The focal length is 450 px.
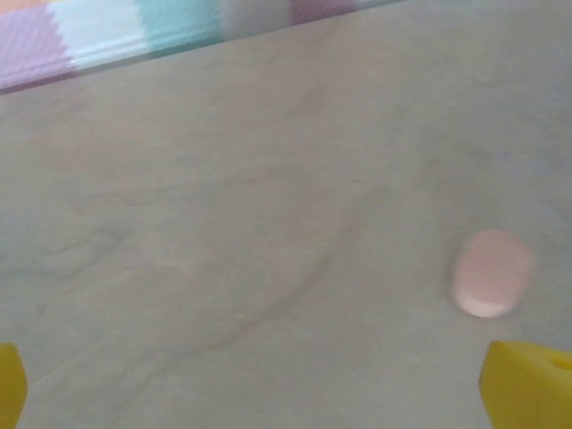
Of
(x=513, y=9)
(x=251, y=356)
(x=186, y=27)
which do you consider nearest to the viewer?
(x=251, y=356)

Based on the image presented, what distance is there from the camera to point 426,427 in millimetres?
264

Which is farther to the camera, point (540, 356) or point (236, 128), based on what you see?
point (236, 128)

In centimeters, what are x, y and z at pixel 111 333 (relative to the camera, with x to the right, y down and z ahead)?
(-11.7, 8.0, 29.8)

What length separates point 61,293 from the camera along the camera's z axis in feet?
1.039

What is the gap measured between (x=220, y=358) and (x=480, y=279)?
177 mm

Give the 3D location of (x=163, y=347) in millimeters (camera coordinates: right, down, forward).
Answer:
(-80, 87, 292)

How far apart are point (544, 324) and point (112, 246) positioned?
303mm

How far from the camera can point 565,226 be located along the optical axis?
1.139 ft

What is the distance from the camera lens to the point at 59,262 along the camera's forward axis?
0.333 m

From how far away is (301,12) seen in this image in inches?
21.43

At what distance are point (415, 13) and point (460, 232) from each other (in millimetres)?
323

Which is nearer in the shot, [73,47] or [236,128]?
[236,128]

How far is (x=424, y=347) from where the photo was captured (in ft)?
0.957

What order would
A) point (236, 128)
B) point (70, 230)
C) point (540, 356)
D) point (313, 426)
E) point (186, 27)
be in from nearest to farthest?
point (540, 356) < point (313, 426) < point (70, 230) < point (236, 128) < point (186, 27)

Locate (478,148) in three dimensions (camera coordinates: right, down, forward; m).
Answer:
(0.164, -0.057, 0.399)

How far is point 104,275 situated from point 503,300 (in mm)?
272

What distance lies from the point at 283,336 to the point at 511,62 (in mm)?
375

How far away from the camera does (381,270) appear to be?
0.326 metres

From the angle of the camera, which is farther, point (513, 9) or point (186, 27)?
point (513, 9)

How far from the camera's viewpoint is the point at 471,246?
32.4 cm

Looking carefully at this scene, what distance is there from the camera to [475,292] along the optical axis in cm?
30.4

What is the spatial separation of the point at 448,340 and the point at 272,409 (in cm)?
11.7
